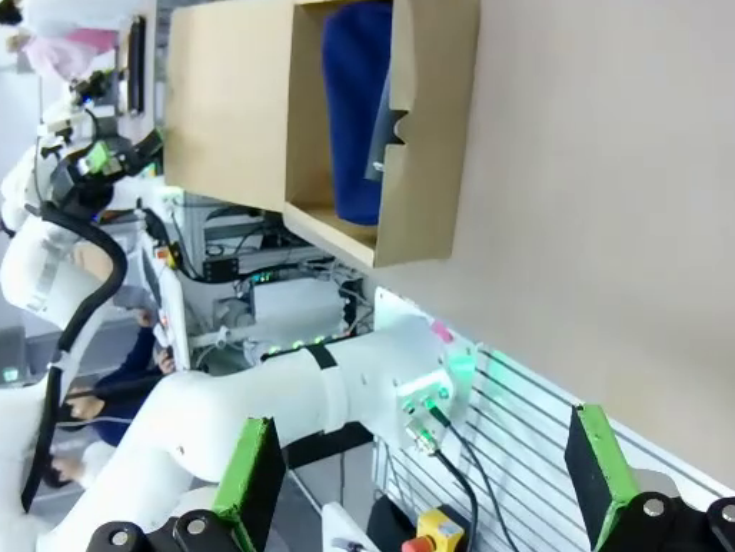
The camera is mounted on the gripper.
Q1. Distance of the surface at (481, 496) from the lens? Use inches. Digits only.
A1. 27.5

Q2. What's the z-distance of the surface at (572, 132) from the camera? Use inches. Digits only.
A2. 13.2

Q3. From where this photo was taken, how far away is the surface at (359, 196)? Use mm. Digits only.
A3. 437

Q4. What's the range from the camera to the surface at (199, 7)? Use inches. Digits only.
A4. 20.1

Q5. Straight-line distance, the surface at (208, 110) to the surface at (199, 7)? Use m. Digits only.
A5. 0.122

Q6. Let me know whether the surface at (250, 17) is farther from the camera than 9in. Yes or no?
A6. Yes

